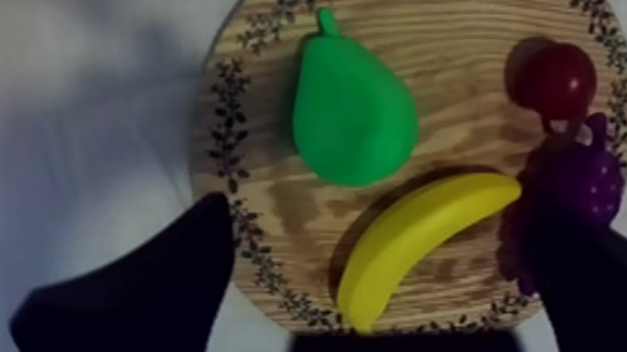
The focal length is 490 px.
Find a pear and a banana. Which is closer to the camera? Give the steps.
Pear: at (348, 112), depth ≈ 26.3 cm
Banana: at (425, 245), depth ≈ 30.4 cm
Comparison: 26.3 < 30.4
Closer to the camera: pear
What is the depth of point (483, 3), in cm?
31.2
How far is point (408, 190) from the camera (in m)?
0.333
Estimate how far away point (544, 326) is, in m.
0.383
